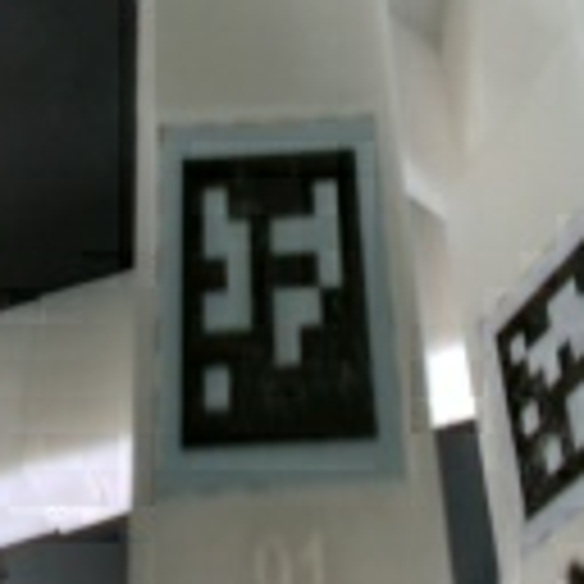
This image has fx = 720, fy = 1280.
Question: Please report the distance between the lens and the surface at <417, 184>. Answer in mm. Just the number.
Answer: 145

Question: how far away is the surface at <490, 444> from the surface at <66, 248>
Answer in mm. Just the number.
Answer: 114

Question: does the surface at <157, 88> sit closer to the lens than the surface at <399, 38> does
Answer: Yes

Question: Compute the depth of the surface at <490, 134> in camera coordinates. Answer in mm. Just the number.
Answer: 143

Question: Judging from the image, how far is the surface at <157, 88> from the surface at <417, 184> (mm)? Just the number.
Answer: 73

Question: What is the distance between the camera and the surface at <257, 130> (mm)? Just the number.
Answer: 84

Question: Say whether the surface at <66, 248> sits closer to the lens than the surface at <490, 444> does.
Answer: No

